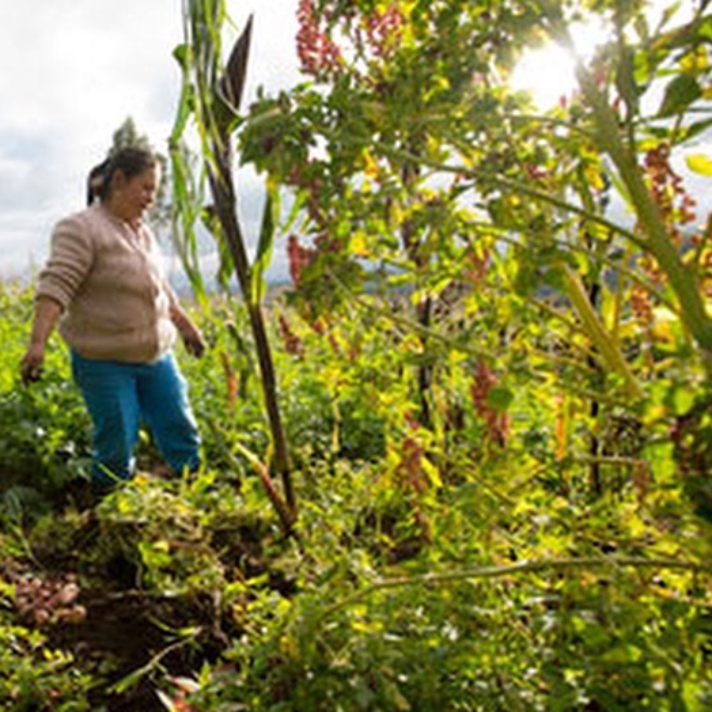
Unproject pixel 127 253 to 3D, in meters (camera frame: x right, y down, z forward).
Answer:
(-1.02, -0.46, 3.51)

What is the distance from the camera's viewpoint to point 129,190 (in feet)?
11.5

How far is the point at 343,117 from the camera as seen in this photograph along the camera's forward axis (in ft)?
4.13

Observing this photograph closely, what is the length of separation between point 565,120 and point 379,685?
97 centimetres

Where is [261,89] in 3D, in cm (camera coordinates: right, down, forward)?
(-16, -45, 133)

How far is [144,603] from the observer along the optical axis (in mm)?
2299

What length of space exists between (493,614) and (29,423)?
10.1 ft

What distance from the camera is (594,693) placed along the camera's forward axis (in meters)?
1.13

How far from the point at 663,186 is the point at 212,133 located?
3.53 feet

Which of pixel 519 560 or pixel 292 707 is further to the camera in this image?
pixel 519 560

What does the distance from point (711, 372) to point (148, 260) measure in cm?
313

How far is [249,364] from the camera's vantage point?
85.8 inches

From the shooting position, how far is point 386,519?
2627 millimetres

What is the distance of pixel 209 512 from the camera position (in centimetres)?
262

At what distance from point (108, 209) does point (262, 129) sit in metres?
2.56

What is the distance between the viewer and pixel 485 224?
1.31 m

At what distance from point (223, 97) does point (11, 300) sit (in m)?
7.11

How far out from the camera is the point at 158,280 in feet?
12.2

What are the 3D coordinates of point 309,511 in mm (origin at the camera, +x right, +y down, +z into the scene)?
(-147, 487, 2463)

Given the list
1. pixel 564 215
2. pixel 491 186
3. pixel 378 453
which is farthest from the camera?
pixel 378 453

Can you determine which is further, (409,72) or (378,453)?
(378,453)

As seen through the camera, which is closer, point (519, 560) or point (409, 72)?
point (409, 72)

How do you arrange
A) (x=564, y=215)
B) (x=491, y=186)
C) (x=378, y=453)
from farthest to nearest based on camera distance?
(x=378, y=453) > (x=564, y=215) > (x=491, y=186)
